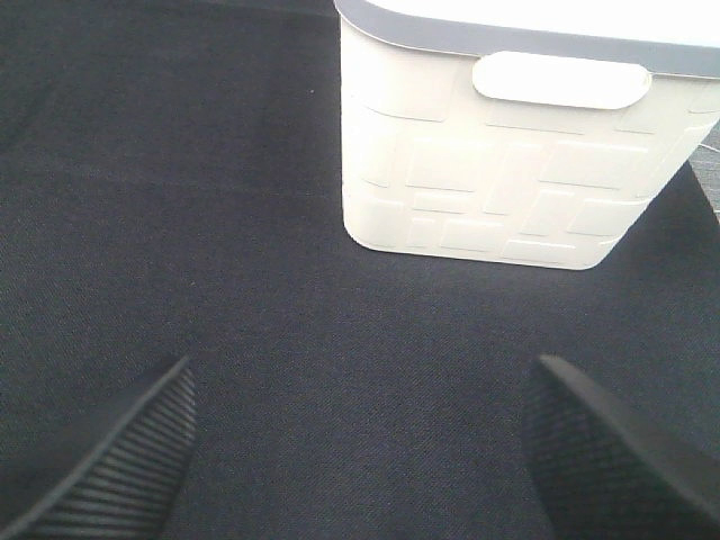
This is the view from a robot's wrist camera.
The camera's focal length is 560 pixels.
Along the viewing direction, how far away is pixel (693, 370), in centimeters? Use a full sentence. Pixel (693, 370) sits 40 centimeters from the camera.
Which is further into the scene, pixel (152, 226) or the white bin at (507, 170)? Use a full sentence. Of pixel (152, 226) and the white bin at (507, 170), the camera is farther from pixel (152, 226).
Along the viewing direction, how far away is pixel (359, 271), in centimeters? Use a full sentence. The camera sees pixel (359, 271) at a depth of 44 centimeters.
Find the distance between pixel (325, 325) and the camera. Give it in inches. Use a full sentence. From where the picture was taken, pixel (325, 325) is about 16 inches away.
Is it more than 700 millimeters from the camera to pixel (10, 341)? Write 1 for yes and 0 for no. 0
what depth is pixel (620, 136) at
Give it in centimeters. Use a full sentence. The camera is separated from pixel (620, 136) by 32 centimeters.
